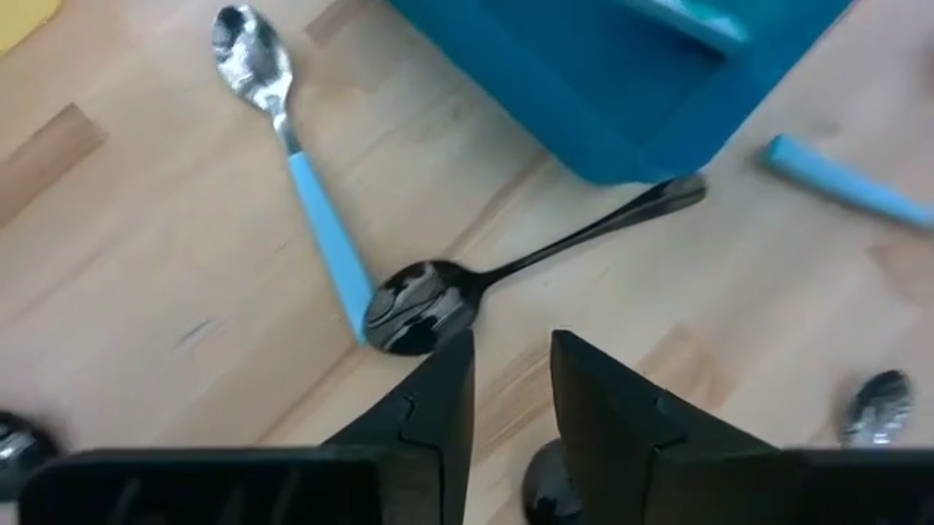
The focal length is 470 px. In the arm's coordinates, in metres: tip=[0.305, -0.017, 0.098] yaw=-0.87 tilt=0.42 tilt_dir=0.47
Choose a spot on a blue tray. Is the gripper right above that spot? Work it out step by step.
Blue tray: at (631, 96)
Spot straight below the gripper: (473, 323)
Error right in the picture ≈ 0.077 m
Error up in the picture ≈ 0.105 m
Picture right, in the arm's axes = (cos(yaw), sin(yaw)) = (cos(-0.87), sin(-0.87)) = (0.645, -0.764)
Picture up, in the arm's axes = (-sin(yaw), cos(yaw)) = (0.764, 0.645)
Move = error right · picture right + error up · picture up = 0.077 · (0.645, -0.764) + 0.105 · (0.764, 0.645) = (0.130, 0.009) m
Target = tip + move = (0.305, -0.017) + (0.130, 0.009) = (0.435, -0.008) m
Distance to move = √(0.130² + 0.009²) = 0.130 m
Lined up (within 0.02 m)? 0.130 ≥ 0.02, so no
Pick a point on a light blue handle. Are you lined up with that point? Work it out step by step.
Light blue handle: at (336, 245)
Spot straight below the gripper: (473, 323)
Error right in the picture ≈ -0.059 m
Error up in the picture ≈ 0.034 m
Picture right, in the arm's axes = (cos(yaw), sin(yaw)) = (cos(-0.87), sin(-0.87)) = (0.645, -0.764)
Picture up, in the arm's axes = (-sin(yaw), cos(yaw)) = (0.764, 0.645)
Move = error right · picture right + error up · picture up = -0.059 · (0.645, -0.764) + 0.034 · (0.764, 0.645) = (-0.012, 0.067) m
Target = tip + move = (0.305, -0.017) + (-0.012, 0.067) = (0.293, 0.050) m
Distance to move = √((-0.012)² + 0.067²) = 0.068 m
Lined up (within 0.02 m)? 0.068 ≥ 0.02, so no
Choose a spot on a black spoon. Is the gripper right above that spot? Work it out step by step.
Black spoon: at (423, 308)
Spot straight below the gripper: (473, 323)
Error right in the picture ≈ -0.021 m
Error up in the picture ≈ 0.007 m
Picture right, in the arm's axes = (cos(yaw), sin(yaw)) = (cos(-0.87), sin(-0.87)) = (0.645, -0.764)
Picture up, in the arm's axes = (-sin(yaw), cos(yaw)) = (0.764, 0.645)
Move = error right · picture right + error up · picture up = -0.021 · (0.645, -0.764) + 0.007 · (0.764, 0.645) = (-0.008, 0.021) m
Target = tip + move = (0.305, -0.017) + (-0.008, 0.021) = (0.297, 0.004) m
Distance to move = √((-0.008)² + 0.021²) = 0.022 m
Lined up (within 0.02 m)? 0.022 ≥ 0.02, so no
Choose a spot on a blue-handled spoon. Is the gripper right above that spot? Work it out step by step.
Blue-handled spoon: at (254, 66)
Spot straight below the gripper: (473, 323)
Error right in the picture ≈ -0.095 m
Error up in the picture ≈ 0.114 m
Picture right, in the arm's axes = (cos(yaw), sin(yaw)) = (cos(-0.87), sin(-0.87)) = (0.645, -0.764)
Picture up, in the arm's axes = (-sin(yaw), cos(yaw)) = (0.764, 0.645)
Move = error right · picture right + error up · picture up = -0.095 · (0.645, -0.764) + 0.114 · (0.764, 0.645) = (0.026, 0.146) m
Target = tip + move = (0.305, -0.017) + (0.026, 0.146) = (0.331, 0.129) m
Distance to move = √(0.026² + 0.146²) = 0.148 m
Lined up (within 0.02 m)? 0.148 ≥ 0.02, so no
